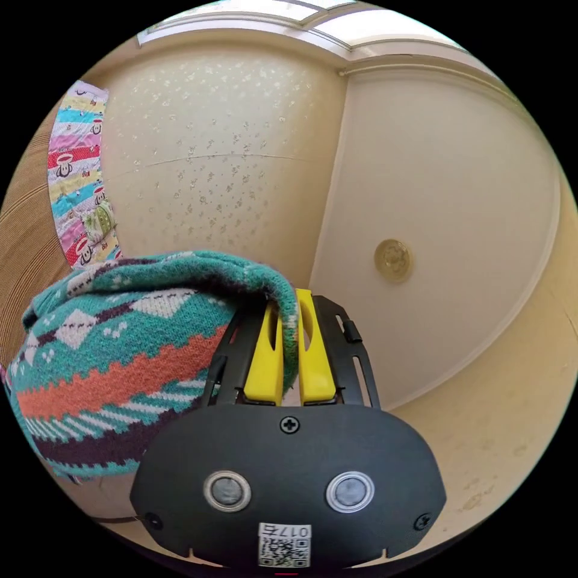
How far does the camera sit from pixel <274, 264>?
The camera sees pixel <274, 264> at a depth of 231.3 cm.
